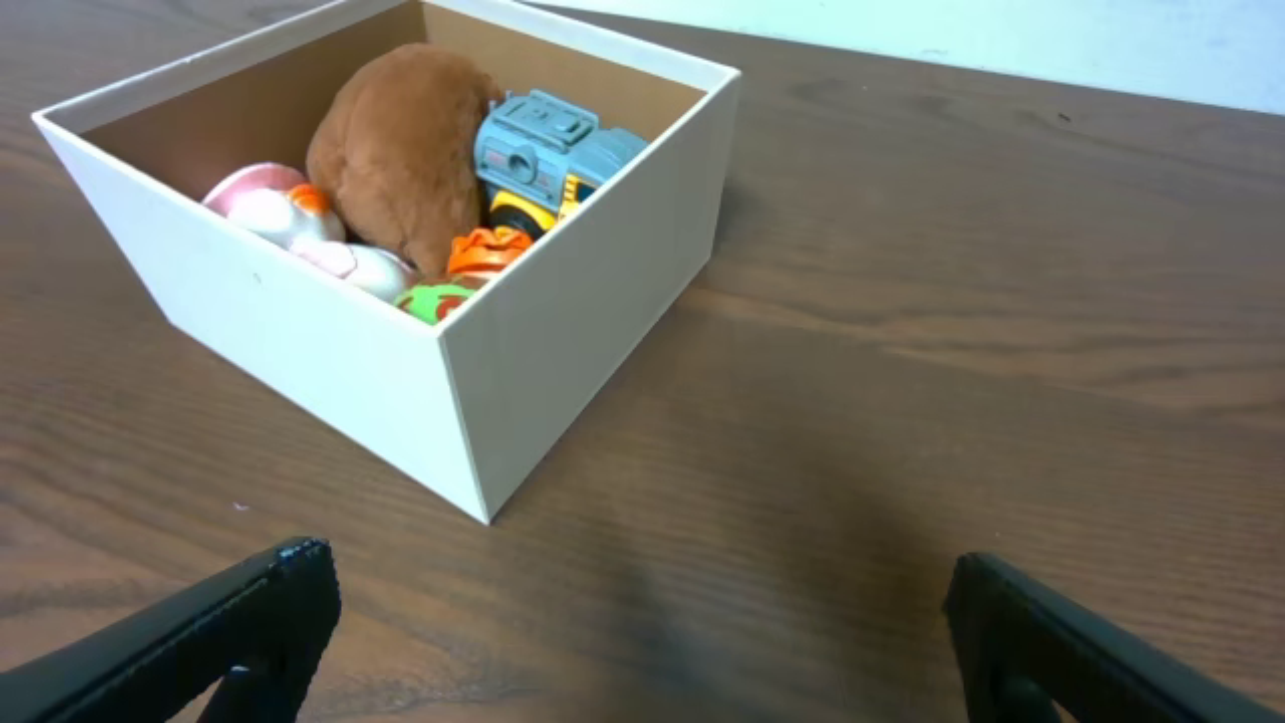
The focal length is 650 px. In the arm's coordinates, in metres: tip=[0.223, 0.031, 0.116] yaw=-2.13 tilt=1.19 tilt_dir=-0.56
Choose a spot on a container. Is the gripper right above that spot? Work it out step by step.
Container: pixel (545, 342)
Spot straight below the gripper: below the image
Error right in the image ≈ -0.031 m
Error up in the image ≈ 0.112 m
Image right, in the arm's axes = (cos(yaw), sin(yaw)) = (cos(-2.13), sin(-2.13)) = (-0.531, -0.848)
Image up, in the arm's axes = (-sin(yaw), cos(yaw)) = (0.848, -0.531)
Move = error right × image right + error up × image up = -0.031 × (-0.531, -0.848) + 0.112 × (0.848, -0.531) = (0.111, -0.033) m
Target = tip + move = (0.223, 0.031) + (0.111, -0.033) = (0.334, -0.002) m
Distance to move = √(0.111² + (-0.033)²) = 0.116 m
Lined up (within 0.02 m)? 0.116 ≥ 0.02, so no
